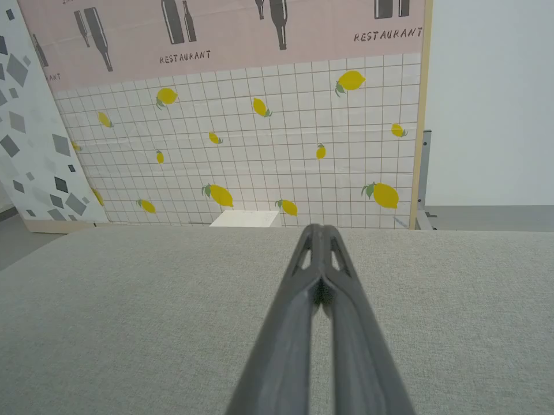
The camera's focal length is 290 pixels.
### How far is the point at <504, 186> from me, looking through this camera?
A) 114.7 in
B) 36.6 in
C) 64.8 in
B

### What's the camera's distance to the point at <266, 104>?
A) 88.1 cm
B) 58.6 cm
A

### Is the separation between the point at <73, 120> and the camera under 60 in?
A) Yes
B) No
A

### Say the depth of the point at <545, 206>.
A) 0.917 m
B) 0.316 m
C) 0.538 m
A

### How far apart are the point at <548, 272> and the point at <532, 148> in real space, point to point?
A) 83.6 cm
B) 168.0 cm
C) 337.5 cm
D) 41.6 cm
A

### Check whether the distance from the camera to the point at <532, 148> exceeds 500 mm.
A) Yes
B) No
A

